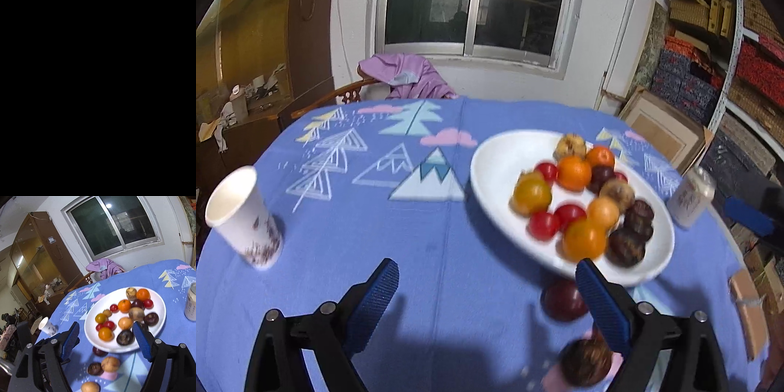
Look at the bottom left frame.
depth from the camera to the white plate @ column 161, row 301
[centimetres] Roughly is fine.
22
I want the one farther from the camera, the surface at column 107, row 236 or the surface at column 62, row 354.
surface at column 107, row 236
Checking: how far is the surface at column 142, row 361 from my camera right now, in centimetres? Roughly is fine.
15
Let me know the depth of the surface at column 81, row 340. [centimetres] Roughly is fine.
30
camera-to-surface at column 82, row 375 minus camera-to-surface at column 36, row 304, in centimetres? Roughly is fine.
-144
